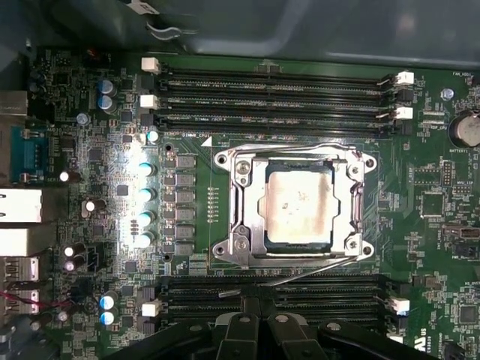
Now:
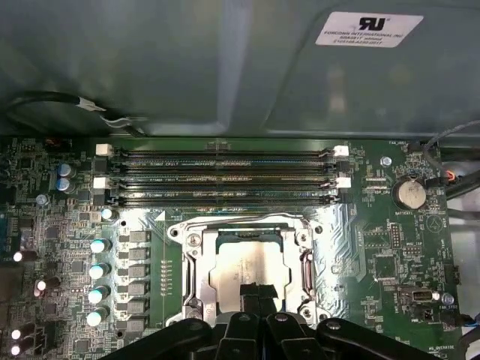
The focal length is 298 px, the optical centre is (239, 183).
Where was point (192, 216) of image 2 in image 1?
[240, 143]
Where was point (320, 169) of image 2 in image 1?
[377, 99]
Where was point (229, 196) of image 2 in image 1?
[279, 124]
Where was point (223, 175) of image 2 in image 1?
[274, 100]
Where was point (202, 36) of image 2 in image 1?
out of view
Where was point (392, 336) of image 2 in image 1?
[431, 270]
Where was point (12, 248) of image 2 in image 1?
[55, 168]
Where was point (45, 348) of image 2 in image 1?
[97, 266]
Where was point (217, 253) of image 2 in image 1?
[266, 182]
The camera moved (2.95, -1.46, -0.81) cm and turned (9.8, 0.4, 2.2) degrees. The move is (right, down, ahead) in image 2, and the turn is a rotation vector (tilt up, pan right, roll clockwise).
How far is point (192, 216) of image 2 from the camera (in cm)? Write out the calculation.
Match in image 1: (240, 143)
Lens distortion: small
Corrected for the turn = (240, 143) rotated by (-9.8, -0.4, -2.2) degrees = (237, 194)
Shift in x = 237 - 192 = 45 px
Pixels from centre = 237 - 239 = -2 px
Depth = (focal length * move right - pixels from centre * move ahead) / shift = (298 * 2.95 - (-2) * (-0.81)) / 45 = (879.1 - 1.62) / 45 = 877.48 / 45 = 19.5 cm
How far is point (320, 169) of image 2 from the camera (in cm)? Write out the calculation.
Match in image 1: (377, 99)
Lens distortion: small
Corrected for the turn = (377, 99) rotated by (-9.8, -0.4, -2.2) degrees = (368, 147)
Shift in x = 368 - 320 = 48 px
Pixels from centre = 368 - 239 = 129 px
Depth = (focal length * move right - pixels from centre * move ahead) / shift = (298 * 2.95 - 129 * (-0.81)) / 48 = (879.1 - (-104.49)) / 48 = 983.59 / 48 = 20.5 cm
